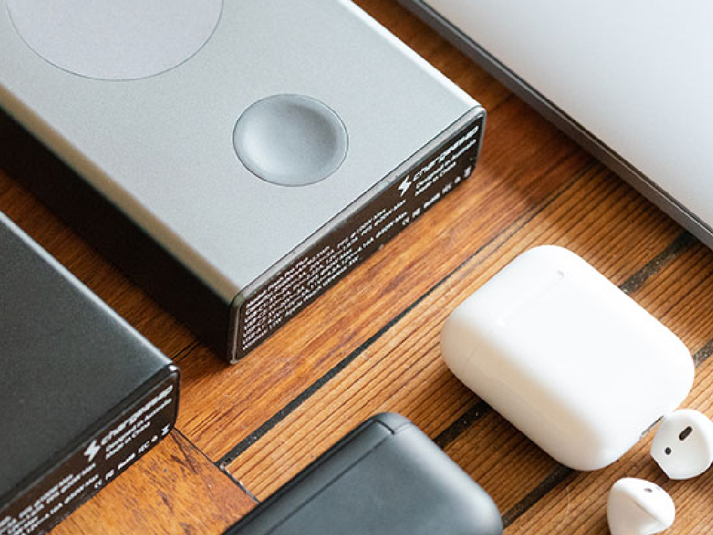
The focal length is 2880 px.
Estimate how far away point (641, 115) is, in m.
0.665
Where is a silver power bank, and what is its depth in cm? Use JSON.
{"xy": [136, 53], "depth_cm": 66.8}
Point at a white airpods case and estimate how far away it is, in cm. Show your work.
Location: (567, 357)
Edges: (465, 299), (664, 413)
Size in the image = √((664 − 465)² + (413 − 299)²) = 229 px
Physical size ≈ 5.1 cm
Distance from the camera = focal length × physical size / size in the image = 2880 × 5.1 / 229 = 64.1 cm
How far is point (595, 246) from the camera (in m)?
0.679
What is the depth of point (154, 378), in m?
0.623
